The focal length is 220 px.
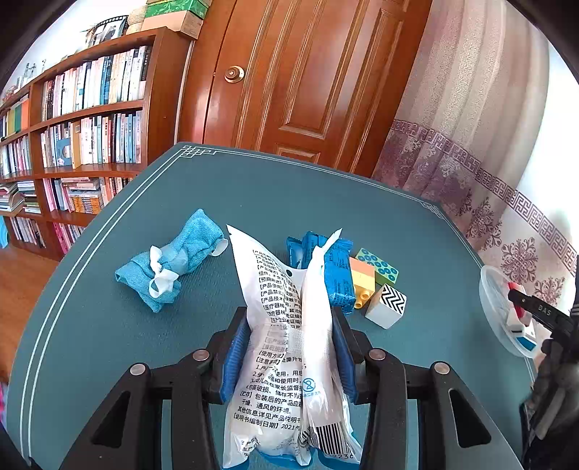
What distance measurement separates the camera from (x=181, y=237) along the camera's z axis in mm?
182

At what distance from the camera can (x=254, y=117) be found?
2.371ft

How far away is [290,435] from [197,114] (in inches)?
37.52

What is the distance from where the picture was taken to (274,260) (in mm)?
113

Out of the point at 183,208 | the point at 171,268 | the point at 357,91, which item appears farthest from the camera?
the point at 357,91

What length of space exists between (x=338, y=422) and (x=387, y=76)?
1.02 meters

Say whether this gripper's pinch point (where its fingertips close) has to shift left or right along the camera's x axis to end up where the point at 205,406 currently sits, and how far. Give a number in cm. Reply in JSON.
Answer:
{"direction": "left", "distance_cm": 2.7}

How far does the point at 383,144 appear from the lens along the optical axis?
2.681 ft

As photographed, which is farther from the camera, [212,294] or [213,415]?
[212,294]

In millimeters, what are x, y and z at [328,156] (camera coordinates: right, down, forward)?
(156, -407, 855)

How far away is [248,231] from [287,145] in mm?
674

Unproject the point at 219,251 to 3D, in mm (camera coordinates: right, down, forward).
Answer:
(-73, -2, 220)

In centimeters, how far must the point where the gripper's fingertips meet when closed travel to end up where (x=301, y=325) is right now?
4.0

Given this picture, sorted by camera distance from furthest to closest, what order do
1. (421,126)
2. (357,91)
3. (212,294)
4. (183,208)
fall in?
1. (357,91)
2. (421,126)
3. (183,208)
4. (212,294)

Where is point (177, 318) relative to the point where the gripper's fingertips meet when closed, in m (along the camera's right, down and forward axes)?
(-0.097, 0.020, 0.036)

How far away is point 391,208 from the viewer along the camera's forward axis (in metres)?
0.44

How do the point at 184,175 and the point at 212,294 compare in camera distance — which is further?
the point at 184,175

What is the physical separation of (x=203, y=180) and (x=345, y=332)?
340 millimetres

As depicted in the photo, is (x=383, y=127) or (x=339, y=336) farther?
(x=383, y=127)

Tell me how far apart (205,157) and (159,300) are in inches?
14.11

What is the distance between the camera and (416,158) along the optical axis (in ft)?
1.79

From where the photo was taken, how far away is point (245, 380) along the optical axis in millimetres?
78

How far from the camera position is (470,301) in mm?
287

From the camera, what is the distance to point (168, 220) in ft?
0.82

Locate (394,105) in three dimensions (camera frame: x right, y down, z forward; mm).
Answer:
(427, -616, 697)

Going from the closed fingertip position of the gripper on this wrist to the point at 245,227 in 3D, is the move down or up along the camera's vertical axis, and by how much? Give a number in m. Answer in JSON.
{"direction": "up", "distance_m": 0.069}

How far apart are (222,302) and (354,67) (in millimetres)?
909
